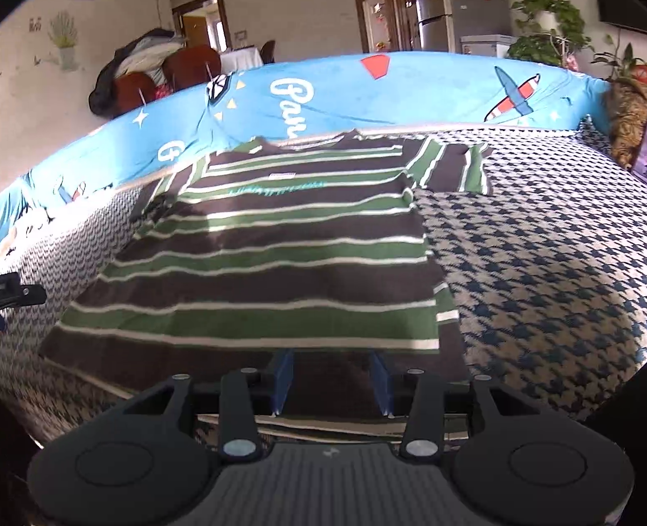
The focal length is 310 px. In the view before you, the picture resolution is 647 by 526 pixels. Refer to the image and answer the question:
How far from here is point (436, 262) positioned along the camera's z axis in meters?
0.237

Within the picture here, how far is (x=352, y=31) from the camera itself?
336.6 cm

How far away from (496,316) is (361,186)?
0.242 metres

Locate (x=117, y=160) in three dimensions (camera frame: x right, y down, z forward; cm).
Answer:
(-51.2, -26.3, 61.8)

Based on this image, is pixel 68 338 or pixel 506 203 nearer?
pixel 68 338

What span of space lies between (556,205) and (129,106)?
6.870 ft

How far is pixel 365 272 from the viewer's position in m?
0.240

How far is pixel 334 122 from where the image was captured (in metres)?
0.580

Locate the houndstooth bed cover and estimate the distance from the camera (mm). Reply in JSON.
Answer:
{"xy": [555, 286], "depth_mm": 200}

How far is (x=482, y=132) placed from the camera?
52.0 cm

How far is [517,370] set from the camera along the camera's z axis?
16.4cm

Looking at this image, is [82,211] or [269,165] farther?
[82,211]

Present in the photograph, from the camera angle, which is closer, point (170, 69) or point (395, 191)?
point (395, 191)

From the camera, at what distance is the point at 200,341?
20.9 cm

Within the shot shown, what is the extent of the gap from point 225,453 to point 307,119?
0.623 metres

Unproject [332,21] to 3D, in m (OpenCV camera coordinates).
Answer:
(0.098, -3.288, 3.251)

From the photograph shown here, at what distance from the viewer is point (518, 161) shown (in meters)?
0.396

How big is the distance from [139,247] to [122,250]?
32 millimetres
